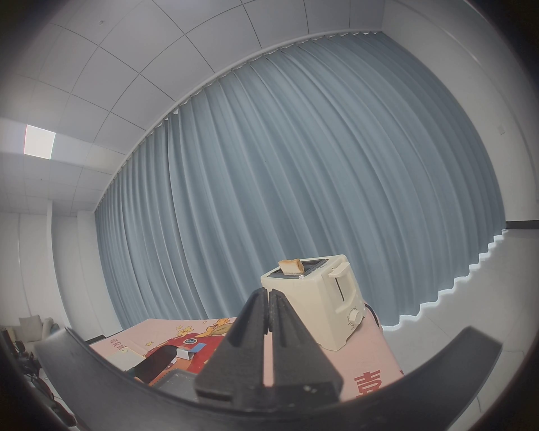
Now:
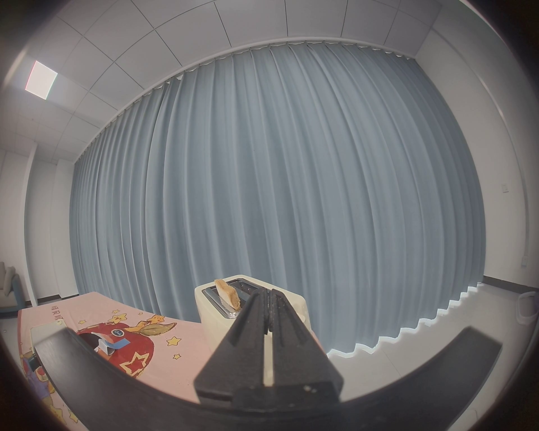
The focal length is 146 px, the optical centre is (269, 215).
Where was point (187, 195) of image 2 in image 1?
[217, 214]
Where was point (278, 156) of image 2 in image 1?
[288, 160]
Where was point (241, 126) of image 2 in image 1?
[248, 143]
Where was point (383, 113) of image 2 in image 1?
[370, 95]
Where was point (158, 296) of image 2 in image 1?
[207, 311]
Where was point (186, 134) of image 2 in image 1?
[201, 161]
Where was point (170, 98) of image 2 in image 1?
[174, 132]
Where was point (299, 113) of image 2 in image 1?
[296, 118]
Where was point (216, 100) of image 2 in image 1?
[218, 124]
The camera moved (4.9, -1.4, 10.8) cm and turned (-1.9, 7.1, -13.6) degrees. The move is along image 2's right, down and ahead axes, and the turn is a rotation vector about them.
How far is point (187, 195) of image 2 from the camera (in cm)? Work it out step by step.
Same point in image 1: (217, 214)
Lens distortion: too large to triangulate
Depth ≈ 91.6 cm
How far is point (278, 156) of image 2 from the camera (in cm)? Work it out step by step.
Same point in image 1: (288, 160)
Lens distortion: small
Without the rotation = (288, 160) rotated by (1.9, -7.1, 13.6) degrees = (283, 159)
Shift in x = 283 − 278 = 5 px, too small to triangulate
Depth ≈ 88.3 cm
